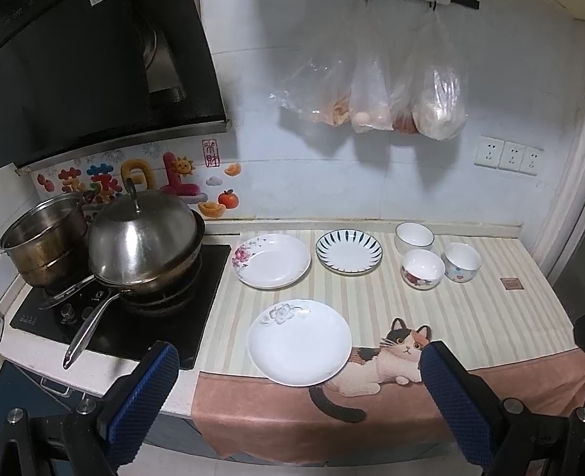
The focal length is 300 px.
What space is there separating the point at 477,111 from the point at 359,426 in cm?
78.1

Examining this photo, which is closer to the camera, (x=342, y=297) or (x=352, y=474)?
(x=342, y=297)

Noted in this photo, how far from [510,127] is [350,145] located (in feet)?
1.568

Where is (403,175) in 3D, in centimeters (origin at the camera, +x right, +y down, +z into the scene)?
(30.0, -17.3, 75.3)

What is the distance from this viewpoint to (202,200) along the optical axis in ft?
2.730

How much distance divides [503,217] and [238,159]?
33.59 inches

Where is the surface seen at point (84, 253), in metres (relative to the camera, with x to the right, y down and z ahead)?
(-0.587, 0.032, 0.683)

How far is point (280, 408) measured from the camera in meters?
0.460

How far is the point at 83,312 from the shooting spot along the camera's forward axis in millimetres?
590

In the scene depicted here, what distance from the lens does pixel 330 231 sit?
858 millimetres

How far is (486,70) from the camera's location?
0.538 meters

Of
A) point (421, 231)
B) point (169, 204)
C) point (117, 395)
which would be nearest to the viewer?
point (117, 395)

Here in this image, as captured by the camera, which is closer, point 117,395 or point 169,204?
point 117,395

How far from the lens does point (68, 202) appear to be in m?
0.717

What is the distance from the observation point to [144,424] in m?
0.076

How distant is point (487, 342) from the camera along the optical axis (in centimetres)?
53.2

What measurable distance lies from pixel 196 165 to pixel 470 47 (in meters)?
0.784

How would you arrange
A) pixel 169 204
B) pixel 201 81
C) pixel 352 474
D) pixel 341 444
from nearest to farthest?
pixel 341 444 → pixel 201 81 → pixel 169 204 → pixel 352 474

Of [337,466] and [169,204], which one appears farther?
[337,466]

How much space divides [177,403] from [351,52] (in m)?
0.770

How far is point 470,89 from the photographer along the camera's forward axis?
1.904 feet

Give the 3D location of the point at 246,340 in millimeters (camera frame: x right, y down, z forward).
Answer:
(-92, 200, 551)

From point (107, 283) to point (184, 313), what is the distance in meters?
0.197
